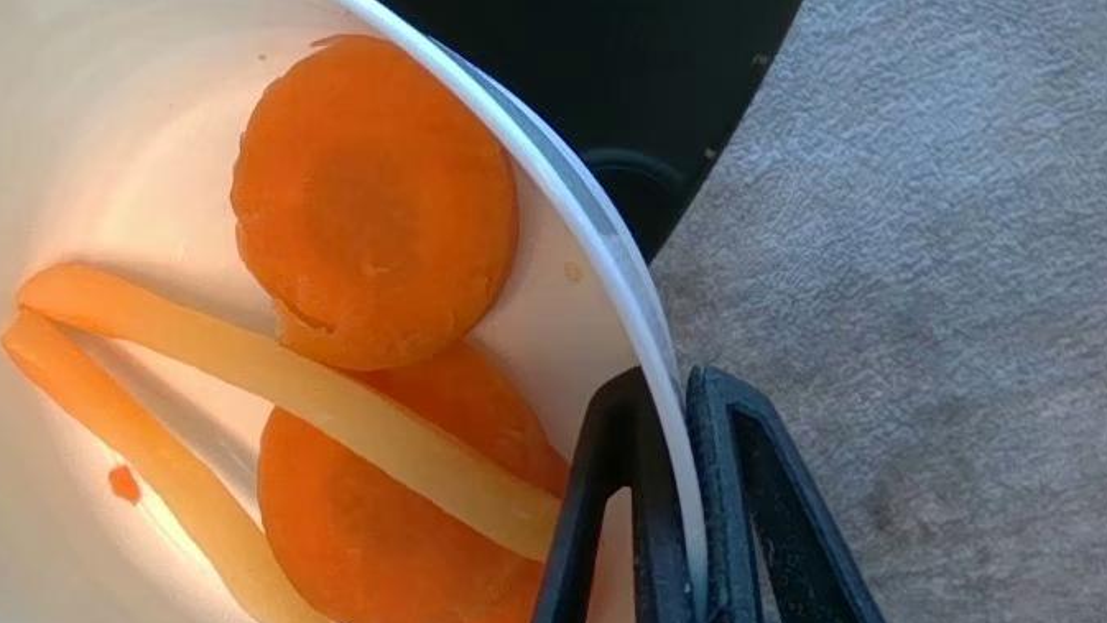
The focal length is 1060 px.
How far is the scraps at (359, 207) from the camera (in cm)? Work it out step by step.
True span ≈ 3.8 cm
Edge pixels: (255, 107), (478, 321)
Span in the image = √((478 − 255)² + (321 − 107)²) = 309 px
Distance from the camera = focal length × true span ÷ span in the image = 1060 × 3.8 ÷ 309 = 13.0 cm
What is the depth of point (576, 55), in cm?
30.6
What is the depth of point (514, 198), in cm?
13.5
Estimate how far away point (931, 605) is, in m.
0.784
